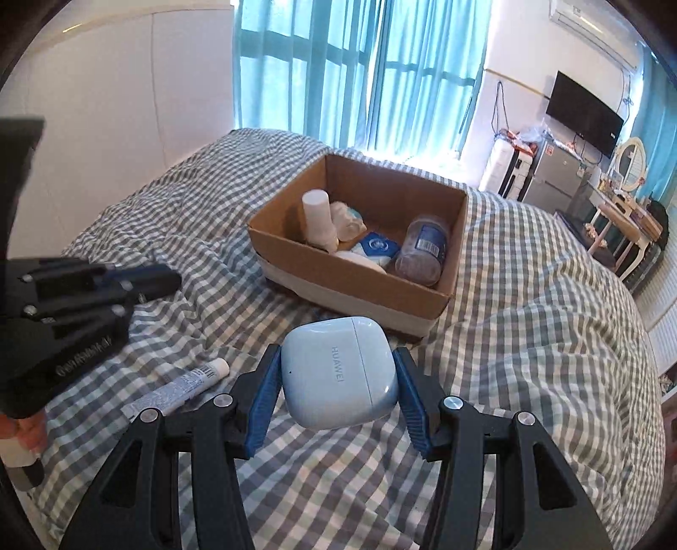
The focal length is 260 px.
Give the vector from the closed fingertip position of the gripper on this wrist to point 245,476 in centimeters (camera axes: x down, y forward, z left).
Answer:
(9.0, 0.1, 6.3)

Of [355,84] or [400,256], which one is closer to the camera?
[400,256]

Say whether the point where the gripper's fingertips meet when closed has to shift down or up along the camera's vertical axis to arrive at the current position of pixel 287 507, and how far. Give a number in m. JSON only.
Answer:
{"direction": "down", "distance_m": 0.101}

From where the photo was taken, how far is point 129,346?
18.6 cm

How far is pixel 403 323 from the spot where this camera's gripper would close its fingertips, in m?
0.160

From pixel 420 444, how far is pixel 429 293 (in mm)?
166

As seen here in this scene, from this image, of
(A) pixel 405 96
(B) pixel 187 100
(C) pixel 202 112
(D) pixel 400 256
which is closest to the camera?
(D) pixel 400 256

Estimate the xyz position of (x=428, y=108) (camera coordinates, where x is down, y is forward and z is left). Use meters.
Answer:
(-1.525, 1.799, -0.783)

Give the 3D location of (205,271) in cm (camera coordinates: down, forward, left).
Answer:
(-1.8, 31.9, 17.7)

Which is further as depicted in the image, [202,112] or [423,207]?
[202,112]

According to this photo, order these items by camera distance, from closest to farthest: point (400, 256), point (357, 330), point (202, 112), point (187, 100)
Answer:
point (357, 330) → point (400, 256) → point (187, 100) → point (202, 112)

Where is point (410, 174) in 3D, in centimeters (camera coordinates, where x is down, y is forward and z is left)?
(-15.1, 32.8, -9.9)

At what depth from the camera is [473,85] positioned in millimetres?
1484

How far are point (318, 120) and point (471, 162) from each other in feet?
4.476

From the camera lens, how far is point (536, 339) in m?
0.227

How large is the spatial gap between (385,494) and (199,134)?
39.81 inches

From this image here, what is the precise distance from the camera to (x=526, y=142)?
135.1 centimetres

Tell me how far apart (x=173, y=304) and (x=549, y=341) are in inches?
17.01

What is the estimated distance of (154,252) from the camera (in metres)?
0.338

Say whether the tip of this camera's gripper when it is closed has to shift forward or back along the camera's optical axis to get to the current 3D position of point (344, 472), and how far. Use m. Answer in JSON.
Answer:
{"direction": "forward", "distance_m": 0.020}

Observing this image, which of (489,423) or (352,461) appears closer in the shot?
(489,423)

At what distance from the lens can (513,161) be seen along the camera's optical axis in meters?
1.365

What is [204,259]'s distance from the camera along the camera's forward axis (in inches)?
13.11

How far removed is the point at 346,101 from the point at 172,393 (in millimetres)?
1980

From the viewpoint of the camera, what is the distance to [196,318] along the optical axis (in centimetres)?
28.3

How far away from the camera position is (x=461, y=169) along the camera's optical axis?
1514mm

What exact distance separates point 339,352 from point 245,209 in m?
0.387
